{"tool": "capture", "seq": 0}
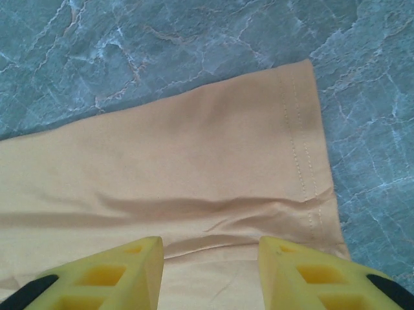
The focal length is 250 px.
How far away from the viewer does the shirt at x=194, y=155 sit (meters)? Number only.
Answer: 0.157
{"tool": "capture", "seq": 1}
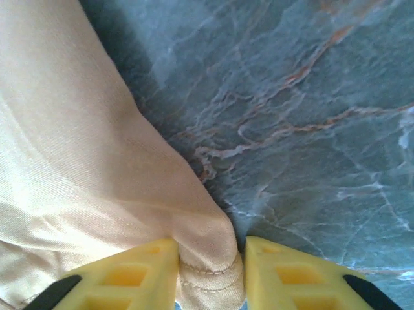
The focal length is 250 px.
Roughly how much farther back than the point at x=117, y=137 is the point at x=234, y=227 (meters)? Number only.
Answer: 0.023
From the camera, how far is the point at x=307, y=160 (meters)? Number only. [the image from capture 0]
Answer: 0.152
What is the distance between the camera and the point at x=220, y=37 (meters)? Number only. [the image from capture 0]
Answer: 0.141
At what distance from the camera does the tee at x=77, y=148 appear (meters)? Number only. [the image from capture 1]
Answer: 0.066
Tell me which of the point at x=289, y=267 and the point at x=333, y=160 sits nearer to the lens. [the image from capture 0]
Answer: point at x=289, y=267
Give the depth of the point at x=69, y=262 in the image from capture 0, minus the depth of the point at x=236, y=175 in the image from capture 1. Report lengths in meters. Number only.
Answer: 0.108
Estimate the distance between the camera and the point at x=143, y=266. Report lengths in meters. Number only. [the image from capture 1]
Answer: 0.070
